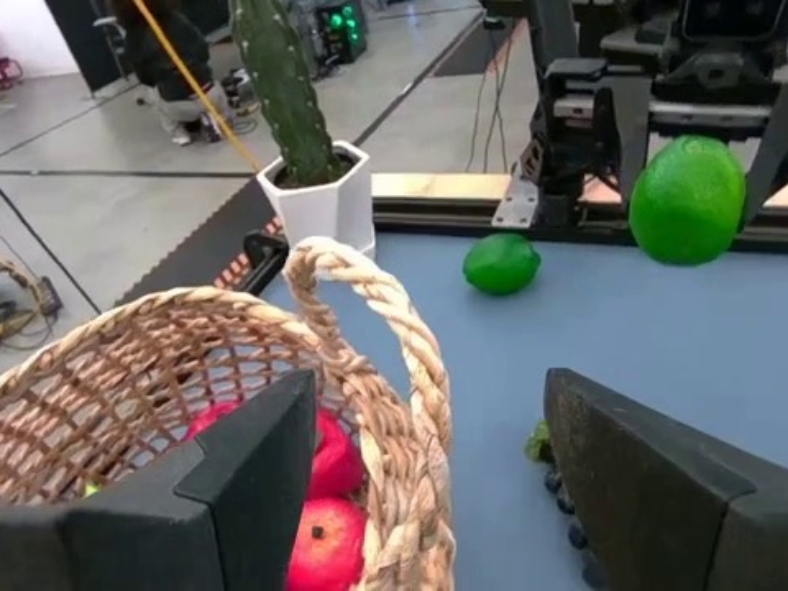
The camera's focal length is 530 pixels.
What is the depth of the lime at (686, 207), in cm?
24.7
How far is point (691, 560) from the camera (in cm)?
6.3
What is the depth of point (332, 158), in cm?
66.9
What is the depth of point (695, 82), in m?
0.295
